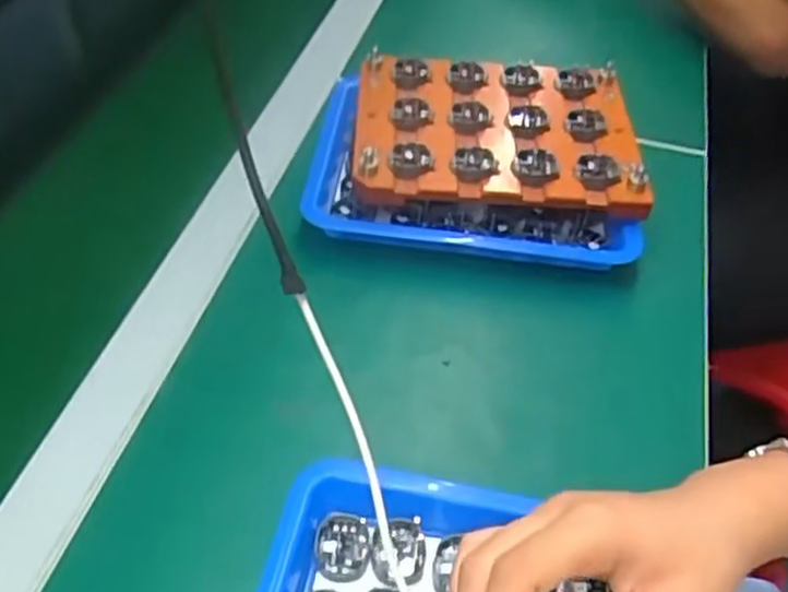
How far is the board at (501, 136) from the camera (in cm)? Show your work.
Endpoints: (353, 135), (640, 151)
Actual size ≈ 19.7 cm
Size in pixels = √((640 − 353)² + (151 − 135)²) = 287 px
Focal length ≈ 800 px
Distance from the camera = focal length × actual size / size in pixels = 800 × 19.7 / 287 = 54.9 cm
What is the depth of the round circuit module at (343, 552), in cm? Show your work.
Endpoints: (343, 513), (343, 582)
Actual size ≈ 3.2 cm
Size in pixels = 582 − 513 = 69 px
Distance from the camera = focal length × actual size / size in pixels = 800 × 3.2 / 69 = 37.1 cm
